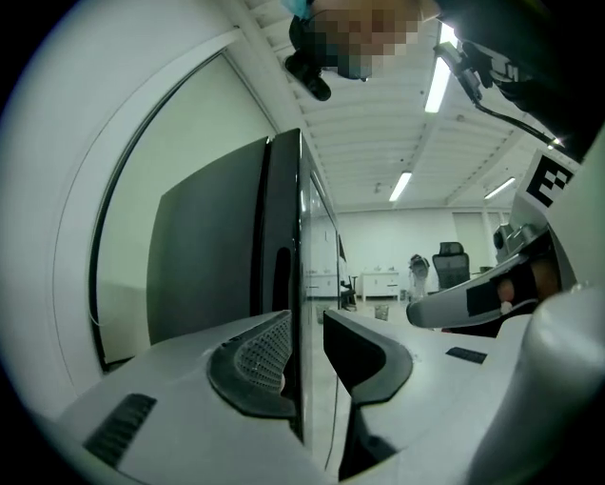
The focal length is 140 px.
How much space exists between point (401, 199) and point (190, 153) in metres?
5.259

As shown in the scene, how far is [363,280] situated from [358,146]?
344.2cm

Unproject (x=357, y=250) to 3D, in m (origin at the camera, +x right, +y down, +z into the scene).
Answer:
(1.666, 0.234, 4.209)

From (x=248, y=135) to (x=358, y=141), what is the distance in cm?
203.5

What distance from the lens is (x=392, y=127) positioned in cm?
177.6

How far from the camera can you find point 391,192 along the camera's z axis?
153.90 inches

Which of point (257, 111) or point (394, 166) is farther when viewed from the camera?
point (394, 166)

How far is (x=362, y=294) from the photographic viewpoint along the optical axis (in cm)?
386.1

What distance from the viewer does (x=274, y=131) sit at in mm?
1708

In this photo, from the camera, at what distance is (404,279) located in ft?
11.812

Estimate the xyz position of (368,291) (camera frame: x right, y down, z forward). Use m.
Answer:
(1.916, 1.416, 3.837)

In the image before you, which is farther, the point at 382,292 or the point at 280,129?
the point at 382,292

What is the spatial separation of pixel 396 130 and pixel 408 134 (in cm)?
29.0

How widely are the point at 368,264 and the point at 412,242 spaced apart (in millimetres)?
1548

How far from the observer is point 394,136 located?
1968 millimetres

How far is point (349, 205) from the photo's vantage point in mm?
4619

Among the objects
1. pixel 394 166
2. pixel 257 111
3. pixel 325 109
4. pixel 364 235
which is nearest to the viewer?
pixel 257 111

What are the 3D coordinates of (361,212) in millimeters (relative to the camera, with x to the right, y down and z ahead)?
(1887, -955, 4390)

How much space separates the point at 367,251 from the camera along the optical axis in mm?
4112

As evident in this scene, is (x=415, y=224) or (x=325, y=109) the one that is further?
(x=415, y=224)

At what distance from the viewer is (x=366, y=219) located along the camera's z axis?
429.8 cm

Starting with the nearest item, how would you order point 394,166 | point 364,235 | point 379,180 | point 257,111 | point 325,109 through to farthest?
point 257,111
point 325,109
point 394,166
point 379,180
point 364,235

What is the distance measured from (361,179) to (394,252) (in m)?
2.350
